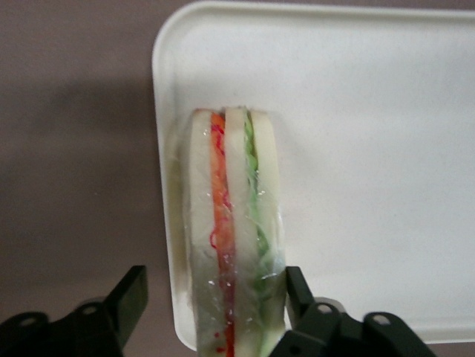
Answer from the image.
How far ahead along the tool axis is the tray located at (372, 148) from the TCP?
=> 0.056 metres
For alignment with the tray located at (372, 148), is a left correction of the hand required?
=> no
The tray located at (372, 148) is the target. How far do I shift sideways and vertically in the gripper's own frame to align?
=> 0.109 metres right, then 0.069 metres up
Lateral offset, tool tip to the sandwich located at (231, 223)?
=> 0.008 metres right
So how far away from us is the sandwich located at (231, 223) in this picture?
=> 0.136 metres
